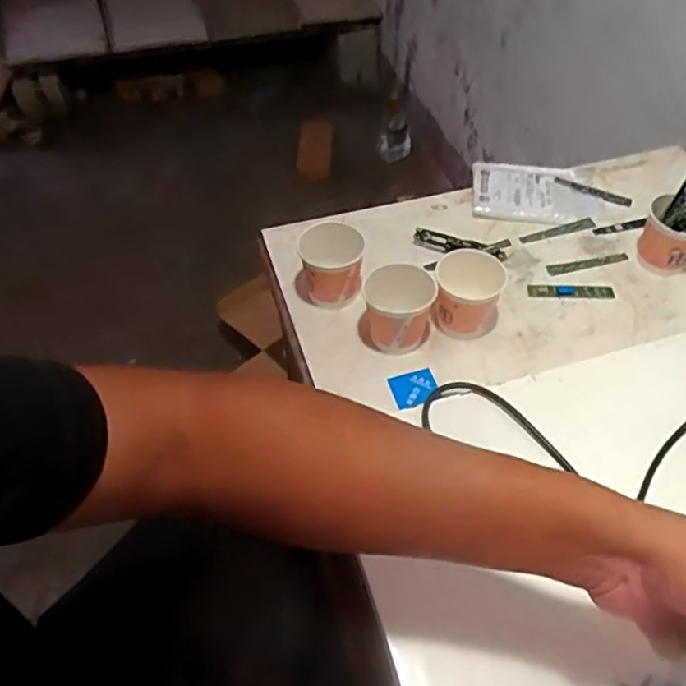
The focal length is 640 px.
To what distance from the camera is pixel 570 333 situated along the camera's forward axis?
653 mm

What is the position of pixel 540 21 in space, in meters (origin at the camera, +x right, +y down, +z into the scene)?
(0.411, -0.668, 1.276)

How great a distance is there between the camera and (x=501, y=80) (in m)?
1.43

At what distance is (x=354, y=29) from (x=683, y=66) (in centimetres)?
137.8

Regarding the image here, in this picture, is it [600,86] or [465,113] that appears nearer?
[600,86]

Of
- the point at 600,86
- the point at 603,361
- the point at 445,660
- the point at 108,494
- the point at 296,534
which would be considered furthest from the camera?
the point at 600,86

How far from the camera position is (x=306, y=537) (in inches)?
14.86

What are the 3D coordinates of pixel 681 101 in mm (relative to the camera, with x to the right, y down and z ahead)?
(521, -372, 939)

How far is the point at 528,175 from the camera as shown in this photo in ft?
2.65

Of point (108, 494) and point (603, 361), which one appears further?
point (603, 361)

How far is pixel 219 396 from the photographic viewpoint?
36.8 cm

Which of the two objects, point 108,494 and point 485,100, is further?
point 485,100

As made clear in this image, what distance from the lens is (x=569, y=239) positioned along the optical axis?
74.3 centimetres

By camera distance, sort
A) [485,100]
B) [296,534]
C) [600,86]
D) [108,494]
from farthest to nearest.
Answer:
[485,100] > [600,86] > [296,534] > [108,494]

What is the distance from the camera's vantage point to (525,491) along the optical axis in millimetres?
354

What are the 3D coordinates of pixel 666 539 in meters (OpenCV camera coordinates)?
(0.173, 0.105, 0.338)

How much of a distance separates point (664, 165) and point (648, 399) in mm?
377

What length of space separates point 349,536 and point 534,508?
10.6 cm

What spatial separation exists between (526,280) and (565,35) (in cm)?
78.9

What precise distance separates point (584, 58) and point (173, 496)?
117.1 centimetres

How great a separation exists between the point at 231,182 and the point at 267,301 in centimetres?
50.8

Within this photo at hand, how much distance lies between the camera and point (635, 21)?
3.385 ft

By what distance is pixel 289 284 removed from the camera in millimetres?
693
